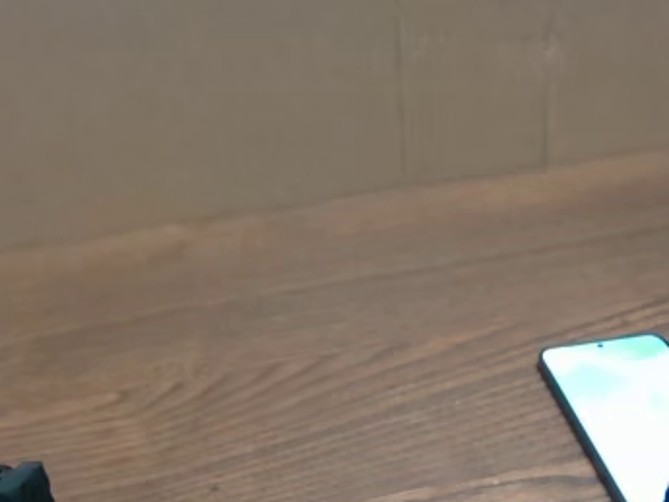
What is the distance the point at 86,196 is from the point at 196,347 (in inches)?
9.45

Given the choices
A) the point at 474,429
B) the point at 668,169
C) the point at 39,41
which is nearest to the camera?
the point at 474,429

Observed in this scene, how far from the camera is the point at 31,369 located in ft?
1.382

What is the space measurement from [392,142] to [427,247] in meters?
0.141

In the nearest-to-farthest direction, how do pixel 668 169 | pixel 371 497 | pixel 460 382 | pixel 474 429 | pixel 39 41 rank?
pixel 371 497
pixel 474 429
pixel 460 382
pixel 39 41
pixel 668 169

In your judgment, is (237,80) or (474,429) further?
(237,80)

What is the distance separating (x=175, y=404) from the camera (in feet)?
1.230

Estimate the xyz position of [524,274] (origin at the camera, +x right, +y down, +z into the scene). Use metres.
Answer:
(0.140, 0.017, 0.462)

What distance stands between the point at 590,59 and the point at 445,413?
0.422m

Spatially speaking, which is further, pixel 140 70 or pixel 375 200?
pixel 375 200

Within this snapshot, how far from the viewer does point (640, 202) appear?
0.544 meters

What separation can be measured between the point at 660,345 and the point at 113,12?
0.477 meters

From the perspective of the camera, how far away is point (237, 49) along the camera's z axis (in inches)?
21.81

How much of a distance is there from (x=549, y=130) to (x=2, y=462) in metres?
0.545

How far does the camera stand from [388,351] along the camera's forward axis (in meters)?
0.399

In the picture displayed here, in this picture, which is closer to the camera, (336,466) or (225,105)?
(336,466)

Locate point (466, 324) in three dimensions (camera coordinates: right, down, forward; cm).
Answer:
(8.7, 4.9, 41.6)

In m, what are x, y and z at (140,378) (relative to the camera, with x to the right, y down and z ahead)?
(-0.124, 0.082, 0.400)

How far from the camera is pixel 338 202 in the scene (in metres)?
0.614

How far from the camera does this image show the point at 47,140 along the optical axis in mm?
558

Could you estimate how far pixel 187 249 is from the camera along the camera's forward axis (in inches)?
21.96

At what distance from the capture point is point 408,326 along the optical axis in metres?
0.421

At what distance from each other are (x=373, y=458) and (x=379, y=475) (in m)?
0.012
